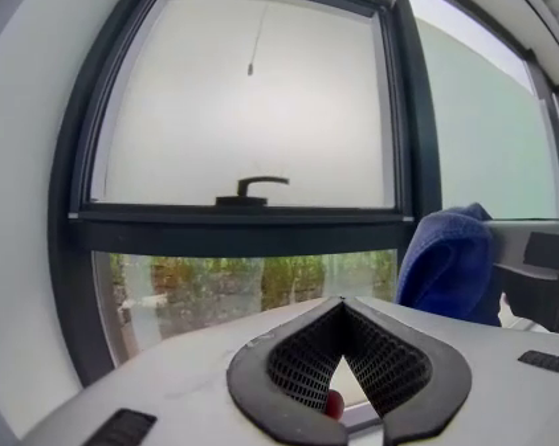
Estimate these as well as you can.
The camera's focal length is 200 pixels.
Of the spot at (319, 348) and the spot at (203, 192), which one is farther from the camera?
spot at (203, 192)
How much is the distance from the spot at (293, 347) to the spot at (319, 348), in centimeters? Number only.
2.2
Work out whether the spot at (293, 347) or the spot at (254, 187) is the more distant one.
spot at (254, 187)
Verify: the spot at (358, 334) has smaller depth from the camera than the spot at (367, 223).
Yes
